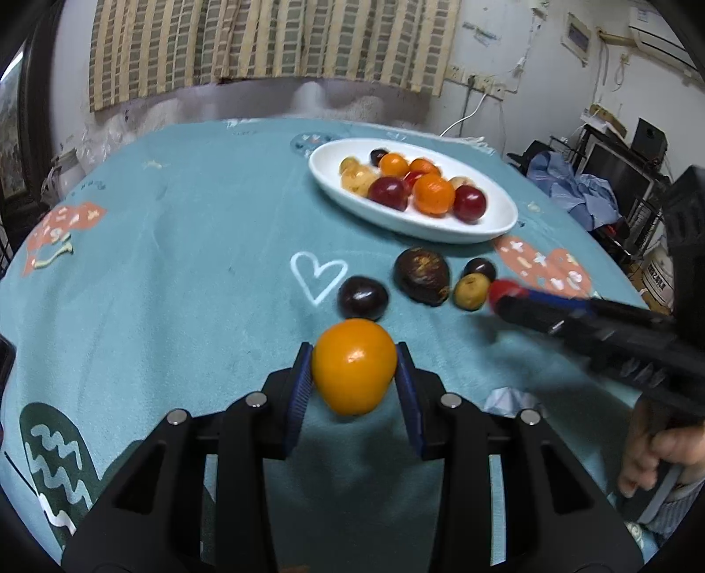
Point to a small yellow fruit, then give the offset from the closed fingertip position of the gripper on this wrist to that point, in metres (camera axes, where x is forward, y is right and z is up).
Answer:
[472,291], offset (0.050, 0.086, 0.026)

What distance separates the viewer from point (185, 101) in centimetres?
74.0

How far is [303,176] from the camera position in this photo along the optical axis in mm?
306

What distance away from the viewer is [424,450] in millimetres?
60

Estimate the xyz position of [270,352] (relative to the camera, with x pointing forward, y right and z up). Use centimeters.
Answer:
(14.4, -4.6, -4.1)

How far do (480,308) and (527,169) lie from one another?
109.6 cm

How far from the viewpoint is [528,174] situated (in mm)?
909

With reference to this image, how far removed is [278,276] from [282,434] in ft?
0.445

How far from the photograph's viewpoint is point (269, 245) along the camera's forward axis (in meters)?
0.208

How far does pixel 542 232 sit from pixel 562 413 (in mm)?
270

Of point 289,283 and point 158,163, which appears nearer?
point 289,283

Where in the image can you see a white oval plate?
[494,227]

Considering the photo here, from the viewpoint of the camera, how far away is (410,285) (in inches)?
7.16

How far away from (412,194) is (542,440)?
26.0 cm

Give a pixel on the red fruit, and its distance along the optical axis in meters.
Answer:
[498,291], 0.144 meters

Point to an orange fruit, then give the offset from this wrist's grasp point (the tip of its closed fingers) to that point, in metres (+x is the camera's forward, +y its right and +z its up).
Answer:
[354,366], offset (-0.033, 0.001, 0.002)

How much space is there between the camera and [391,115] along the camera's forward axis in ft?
3.195

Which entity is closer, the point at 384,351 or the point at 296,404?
the point at 296,404

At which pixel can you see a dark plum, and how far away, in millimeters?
(362, 298), 160 millimeters

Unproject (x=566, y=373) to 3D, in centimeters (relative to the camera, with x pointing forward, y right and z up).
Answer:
(15.5, 17.0, -7.4)

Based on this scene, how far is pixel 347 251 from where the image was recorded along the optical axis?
219mm

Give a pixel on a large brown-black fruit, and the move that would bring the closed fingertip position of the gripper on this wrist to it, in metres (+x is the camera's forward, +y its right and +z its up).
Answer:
[422, 276], offset (0.050, 0.048, 0.037)

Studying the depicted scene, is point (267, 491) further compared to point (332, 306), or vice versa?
point (332, 306)
